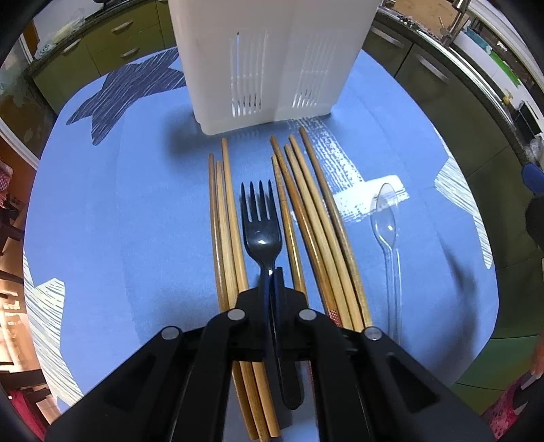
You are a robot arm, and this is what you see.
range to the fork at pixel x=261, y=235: 14.3 cm
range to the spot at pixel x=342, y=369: 4.9 cm
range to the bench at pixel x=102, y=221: 13.8 cm
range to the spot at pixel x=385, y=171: 17.6 cm
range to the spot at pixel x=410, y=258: 15.0 cm
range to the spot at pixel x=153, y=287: 12.7 cm
